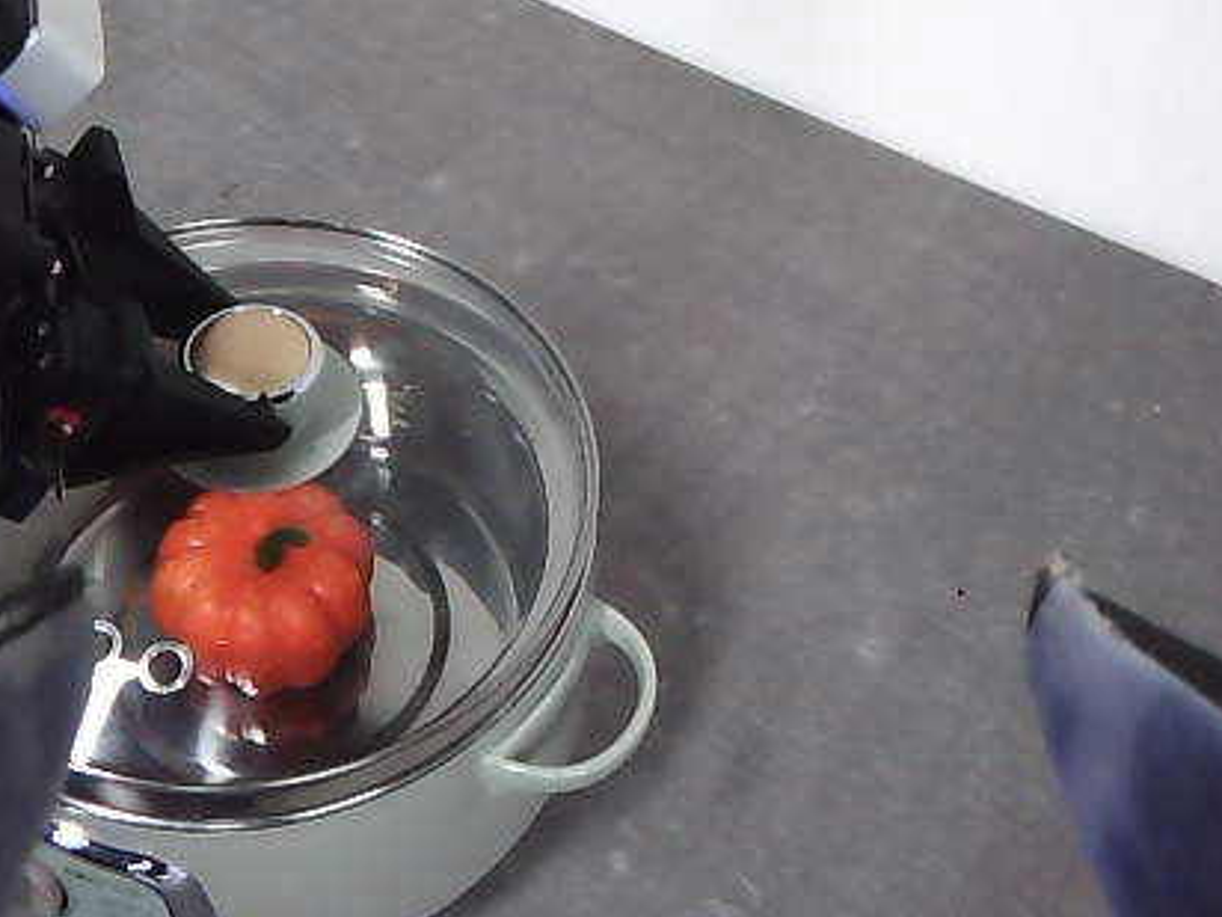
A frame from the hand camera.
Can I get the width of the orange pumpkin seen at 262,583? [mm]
around 80 mm

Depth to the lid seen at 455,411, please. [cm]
around 54.1 cm

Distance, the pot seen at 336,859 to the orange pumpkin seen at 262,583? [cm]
around 10.2 cm

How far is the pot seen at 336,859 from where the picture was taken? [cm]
around 41.4 cm

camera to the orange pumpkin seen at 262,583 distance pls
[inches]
around 18.6 in

